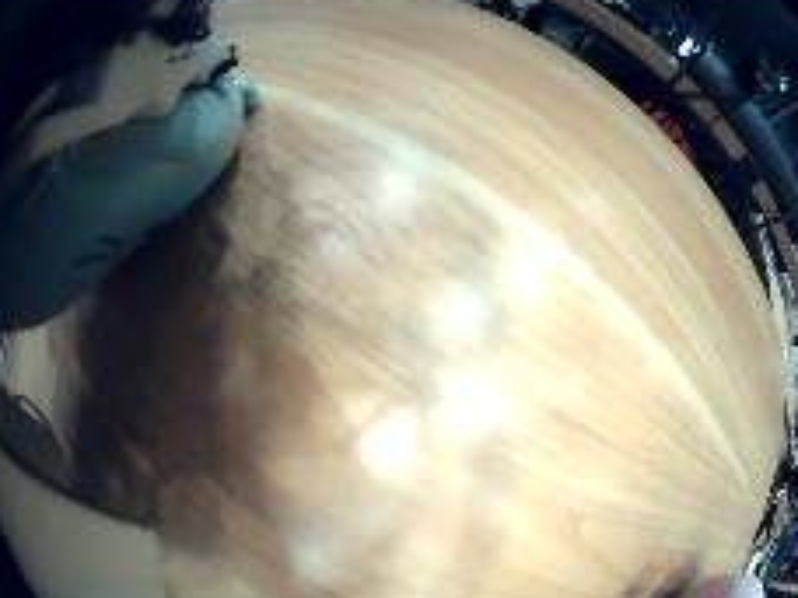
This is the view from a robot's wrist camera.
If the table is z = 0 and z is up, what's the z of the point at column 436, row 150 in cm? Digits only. 0.0
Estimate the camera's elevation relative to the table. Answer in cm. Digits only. 7.5
